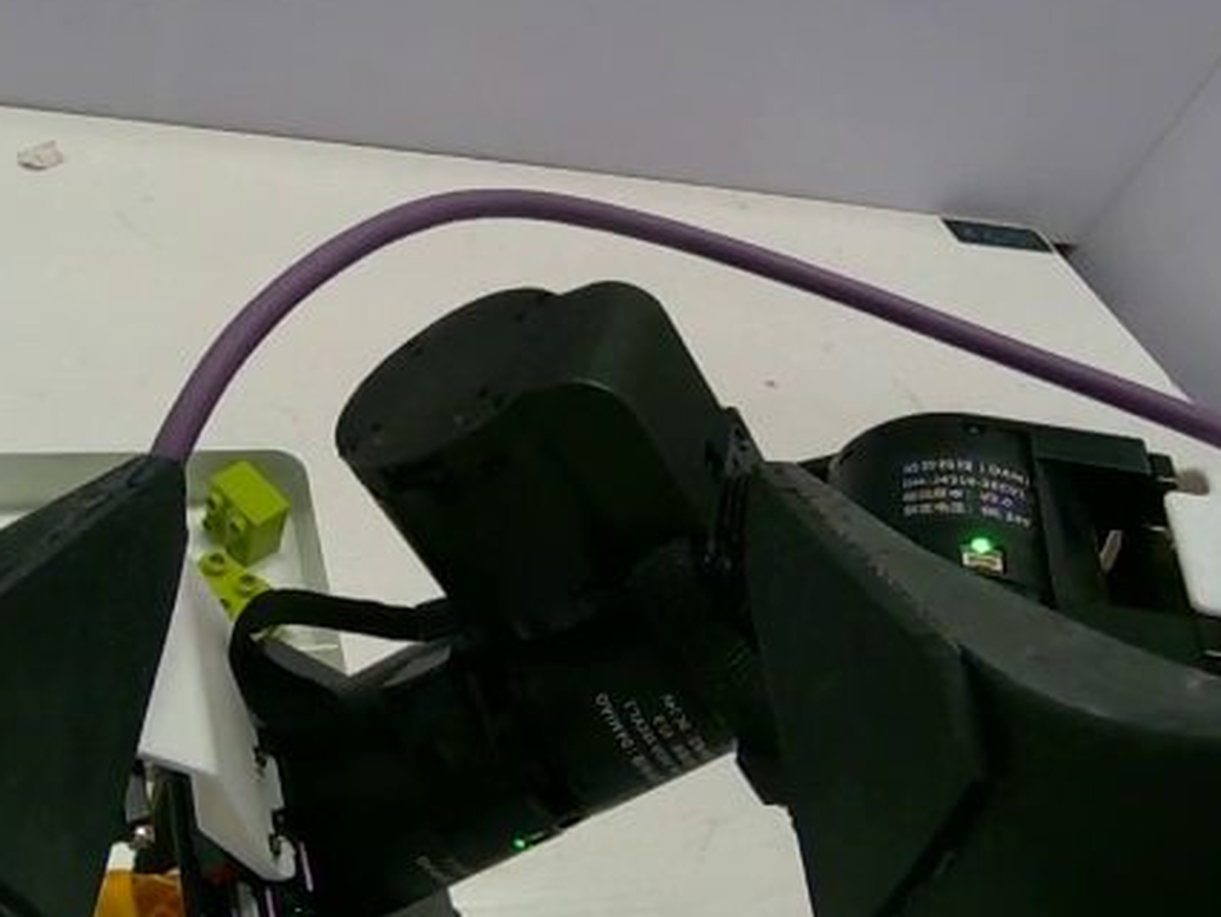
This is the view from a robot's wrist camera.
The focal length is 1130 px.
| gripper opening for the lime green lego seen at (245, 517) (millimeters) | 41 |
